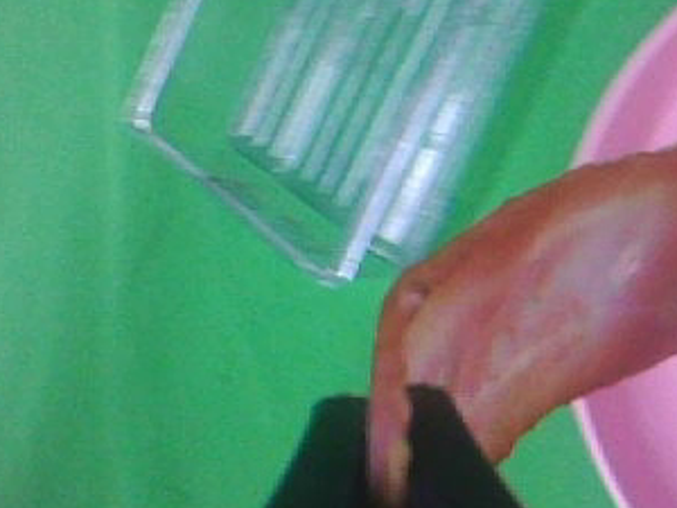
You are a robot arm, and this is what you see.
In camera coordinates, pixel <28, 25> has a depth of 594 millimeters.
The nearer to the camera, of pixel <71, 226> and pixel <572, 95>, is pixel <572, 95>.
The camera is separated from pixel <662, 486> by 328 millimeters.
Pixel <402, 484> lies at roughly 100 millimeters from the camera.
The distance from pixel <71, 226> to pixel <402, 484> is 473 millimeters.
The range from the camera to pixel <224, 68> is 494 millimeters.
From the viewpoint of this photo, pixel <301, 32> is 468 millimeters away.
Between pixel <301, 32> and pixel <662, 486>, the distance is 238 millimeters.
